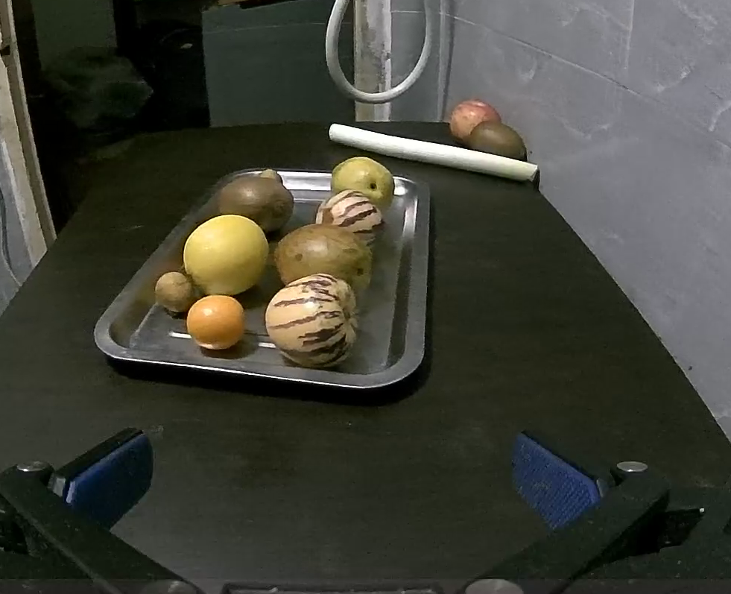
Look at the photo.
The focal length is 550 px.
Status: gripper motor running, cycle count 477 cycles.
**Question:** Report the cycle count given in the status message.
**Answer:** 477 cycles

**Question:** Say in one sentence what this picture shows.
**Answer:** A metal tray of assorted fruit sits on a dark table in front of a gripper, with a long white stalk and two more round fruits lying near the wall.

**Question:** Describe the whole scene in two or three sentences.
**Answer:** A dark table stands beside a grey wall, with a shiny metal tray holding yellow, orange, brown, green and striped fruits. Behind the tray lie a long pale stalk, a reddish round fruit and a brown one, and a pale looped hose hangs in the background. Two gripper fingers with blue pads reach in from the bottom corners.

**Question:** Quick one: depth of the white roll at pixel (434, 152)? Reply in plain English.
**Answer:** Around 23.4 inches.

